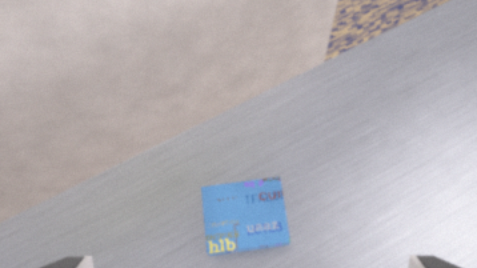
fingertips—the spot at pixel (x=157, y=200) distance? 259mm.
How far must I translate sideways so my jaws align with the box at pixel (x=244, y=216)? 13mm to the left.
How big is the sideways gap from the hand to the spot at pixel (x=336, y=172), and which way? 78mm to the right.
